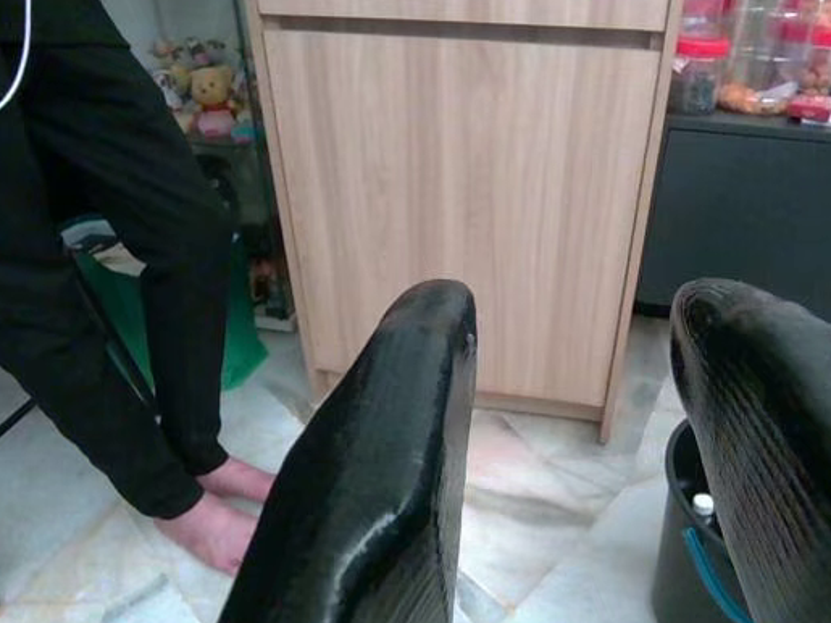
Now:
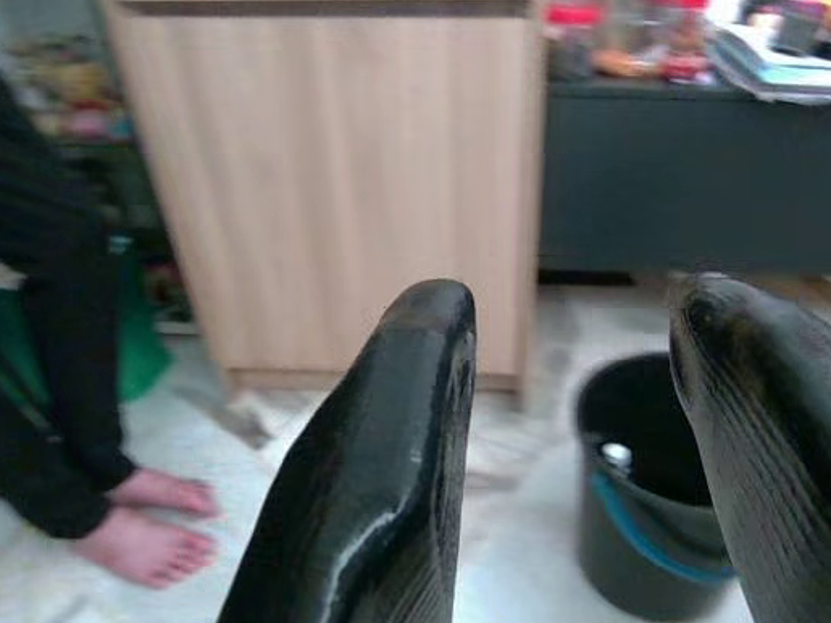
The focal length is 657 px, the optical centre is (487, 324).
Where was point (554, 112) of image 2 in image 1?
[669, 144]
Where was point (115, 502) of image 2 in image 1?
[204, 488]
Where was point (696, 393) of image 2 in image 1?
on the gripper
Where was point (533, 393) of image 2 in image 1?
[616, 426]
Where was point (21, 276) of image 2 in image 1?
[141, 264]
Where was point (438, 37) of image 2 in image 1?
[562, 64]
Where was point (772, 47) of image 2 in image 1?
out of view
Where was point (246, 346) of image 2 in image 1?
[338, 349]
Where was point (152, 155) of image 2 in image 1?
[273, 159]
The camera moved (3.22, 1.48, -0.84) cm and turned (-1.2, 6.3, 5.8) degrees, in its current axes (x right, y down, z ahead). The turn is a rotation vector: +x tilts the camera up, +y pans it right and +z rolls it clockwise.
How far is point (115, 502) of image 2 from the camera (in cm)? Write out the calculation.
Match in image 1: (204, 488)
Lens distortion: small
Without the rotation = (204, 488) rotated by (1.2, -6.3, -5.8) degrees = (134, 515)
Disparity in x = 134 - 115 = 19 px
Pixels from centre = 134 - 487 = -353 px
Depth = (focal length × move right - pixels from centre × move ahead) / disparity = (657 × 3.22 - (-353) × (-0.84)) / 19 = (2115.54 - 296.52) / 19 = 1819.02 / 19 = 95.7 cm
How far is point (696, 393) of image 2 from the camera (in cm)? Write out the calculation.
Match in image 1: it moves with the camera, so can't triangulate
Estimated depth ≈ 8.8 cm
